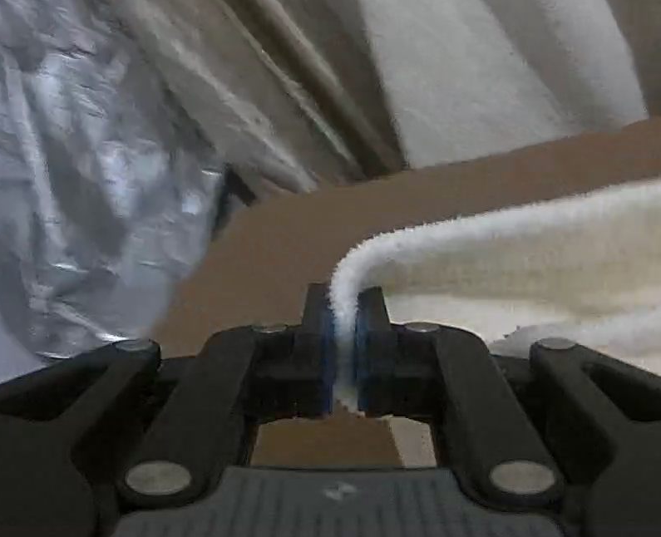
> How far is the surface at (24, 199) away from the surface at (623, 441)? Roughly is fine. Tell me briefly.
My estimate is 910 mm.
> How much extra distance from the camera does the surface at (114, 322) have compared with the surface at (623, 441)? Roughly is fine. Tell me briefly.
Around 810 mm, I think.
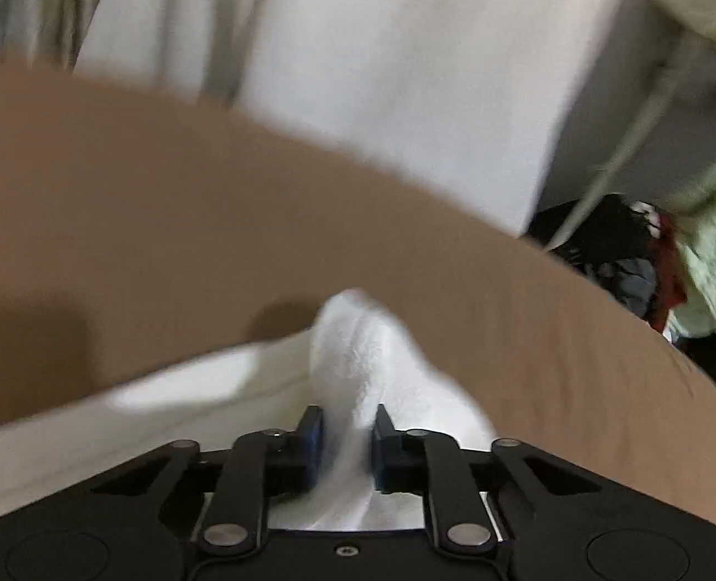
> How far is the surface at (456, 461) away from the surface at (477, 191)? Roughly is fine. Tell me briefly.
My estimate is 526 mm.
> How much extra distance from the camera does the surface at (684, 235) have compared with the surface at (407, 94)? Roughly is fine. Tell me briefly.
Around 140 mm, I think.
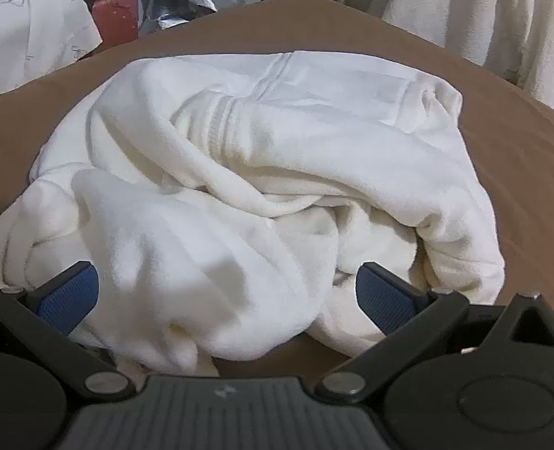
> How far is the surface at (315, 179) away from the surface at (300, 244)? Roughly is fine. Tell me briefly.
My estimate is 45 mm.
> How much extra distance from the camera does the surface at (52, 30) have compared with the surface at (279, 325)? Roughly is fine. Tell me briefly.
Around 234 mm, I think.
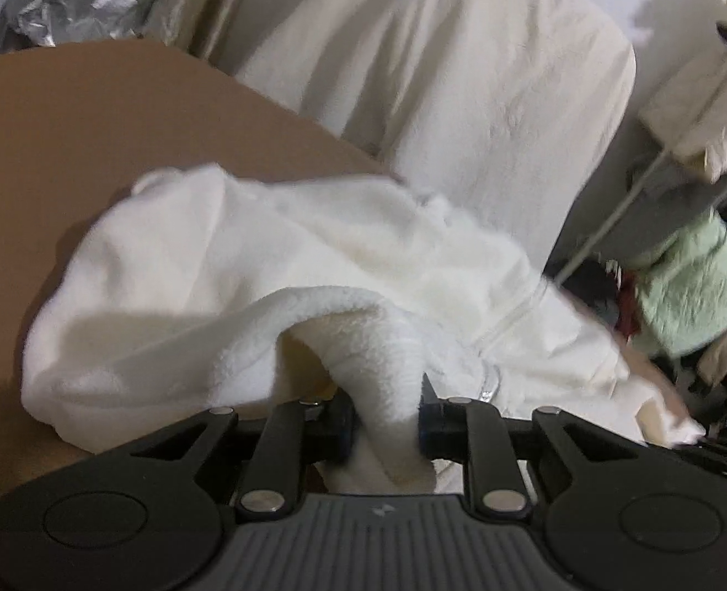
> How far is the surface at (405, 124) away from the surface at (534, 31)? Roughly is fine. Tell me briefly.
My estimate is 355 mm.
